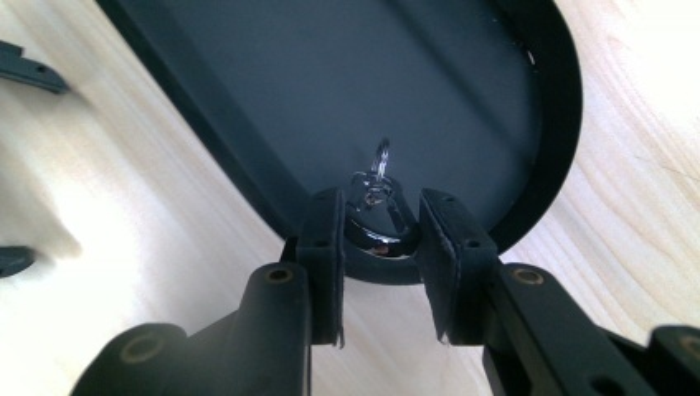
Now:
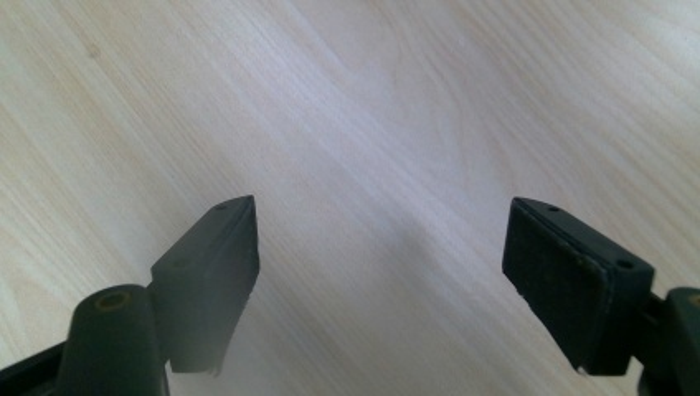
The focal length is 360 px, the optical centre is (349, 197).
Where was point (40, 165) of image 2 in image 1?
out of view
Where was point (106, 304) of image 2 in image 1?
on the gripper
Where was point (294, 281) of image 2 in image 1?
out of view
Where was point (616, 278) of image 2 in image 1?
on the gripper
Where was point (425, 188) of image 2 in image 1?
out of view
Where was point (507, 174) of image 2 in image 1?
out of view
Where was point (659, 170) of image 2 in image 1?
out of view
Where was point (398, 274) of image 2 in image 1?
out of view
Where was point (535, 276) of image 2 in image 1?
on the gripper
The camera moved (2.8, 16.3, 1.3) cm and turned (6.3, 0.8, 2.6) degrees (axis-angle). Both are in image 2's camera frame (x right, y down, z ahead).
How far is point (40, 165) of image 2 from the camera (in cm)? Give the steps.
Same point in image 1: out of view, so can't triangulate
Depth by eye ~ 14.8 cm
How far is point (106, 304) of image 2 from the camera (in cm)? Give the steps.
Same point in image 1: it moves with the camera, so can't triangulate
Depth by eye ~ 6.4 cm
